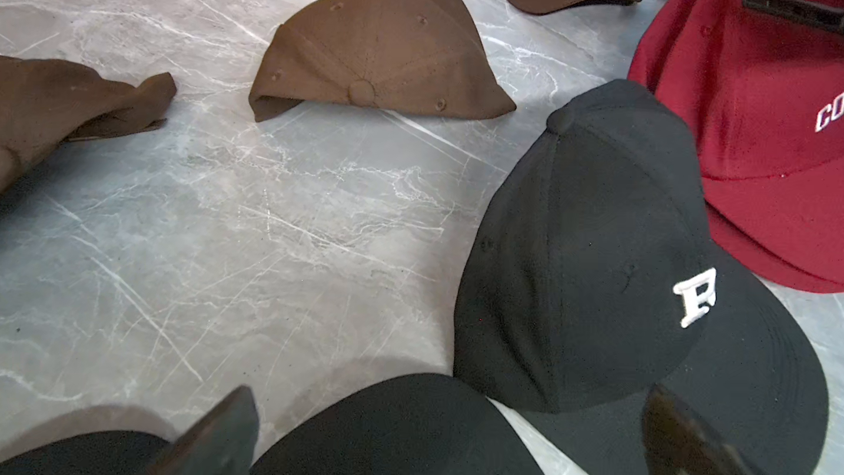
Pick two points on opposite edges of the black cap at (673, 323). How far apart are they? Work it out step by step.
True size ≈ 22.0 cm
Edges: (496, 192), (824, 435)
Size in pixels = √((824 − 496)² + (435 − 192)²) = 408 px
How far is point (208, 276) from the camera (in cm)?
26.3
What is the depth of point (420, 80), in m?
0.261
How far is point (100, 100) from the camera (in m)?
0.245
